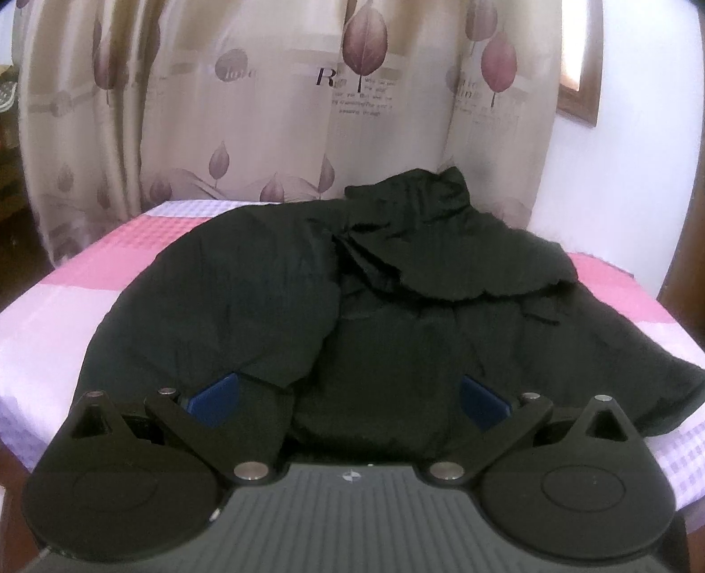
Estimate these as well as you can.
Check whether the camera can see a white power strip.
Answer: No.
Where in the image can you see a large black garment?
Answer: (x=377, y=305)
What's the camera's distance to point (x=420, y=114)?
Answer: Approx. 600 mm.
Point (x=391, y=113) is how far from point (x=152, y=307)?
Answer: Approx. 570 mm.
